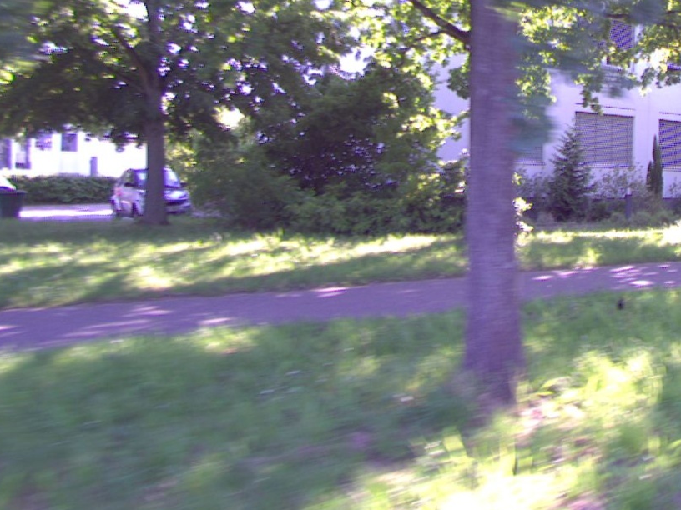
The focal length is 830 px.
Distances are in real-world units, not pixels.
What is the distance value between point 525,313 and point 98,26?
1294 centimetres

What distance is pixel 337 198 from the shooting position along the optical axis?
56.7 feet

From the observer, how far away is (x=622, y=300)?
8644mm

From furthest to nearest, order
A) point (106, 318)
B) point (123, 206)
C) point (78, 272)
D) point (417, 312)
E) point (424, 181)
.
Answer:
point (123, 206), point (424, 181), point (78, 272), point (106, 318), point (417, 312)

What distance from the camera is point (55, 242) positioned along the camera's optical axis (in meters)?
13.9

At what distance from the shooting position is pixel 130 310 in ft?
28.5

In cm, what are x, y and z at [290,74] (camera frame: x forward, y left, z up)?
(1952, 112, 402)

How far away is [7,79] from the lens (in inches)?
724

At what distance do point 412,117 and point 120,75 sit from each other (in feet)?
20.1

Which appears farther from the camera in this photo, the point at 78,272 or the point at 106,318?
the point at 78,272

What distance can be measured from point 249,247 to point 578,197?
1399 cm

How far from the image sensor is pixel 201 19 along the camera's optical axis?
15966mm

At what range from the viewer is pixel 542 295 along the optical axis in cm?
839

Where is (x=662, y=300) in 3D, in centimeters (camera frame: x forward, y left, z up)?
(786, -317, -46)

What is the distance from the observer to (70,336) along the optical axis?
741cm

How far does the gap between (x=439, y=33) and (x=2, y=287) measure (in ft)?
42.3

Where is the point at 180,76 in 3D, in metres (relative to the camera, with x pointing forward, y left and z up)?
(18.59, 3.33, 3.72)

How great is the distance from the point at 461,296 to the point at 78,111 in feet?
41.7

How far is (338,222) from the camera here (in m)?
17.0

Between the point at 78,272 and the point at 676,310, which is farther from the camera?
the point at 78,272

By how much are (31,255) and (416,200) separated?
331 inches

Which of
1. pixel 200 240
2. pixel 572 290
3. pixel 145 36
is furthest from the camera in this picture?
pixel 145 36
